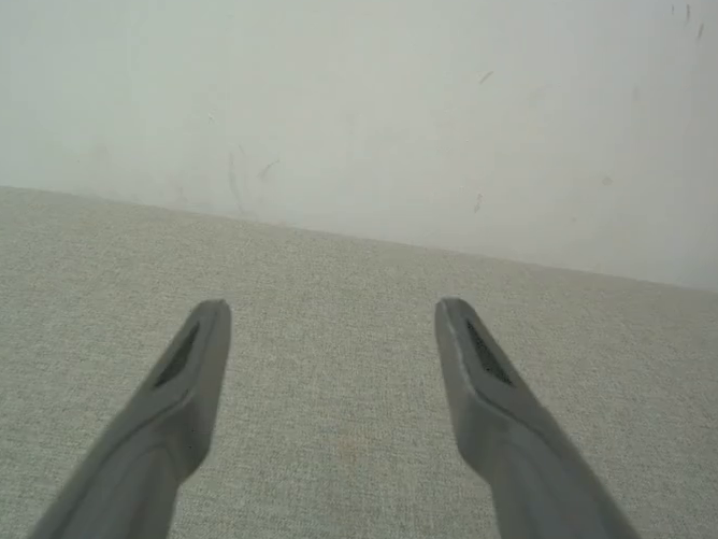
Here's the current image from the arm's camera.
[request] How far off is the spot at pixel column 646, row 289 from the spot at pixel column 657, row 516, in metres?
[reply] ~0.245 metres
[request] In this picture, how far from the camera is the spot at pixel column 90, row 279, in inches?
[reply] ~12.7 inches
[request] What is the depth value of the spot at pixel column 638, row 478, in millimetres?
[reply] ~251 millimetres
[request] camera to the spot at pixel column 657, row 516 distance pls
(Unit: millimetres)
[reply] ~235 millimetres
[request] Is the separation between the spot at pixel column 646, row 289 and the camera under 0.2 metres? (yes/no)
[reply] no
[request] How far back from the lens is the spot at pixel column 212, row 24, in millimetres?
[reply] ~483 millimetres
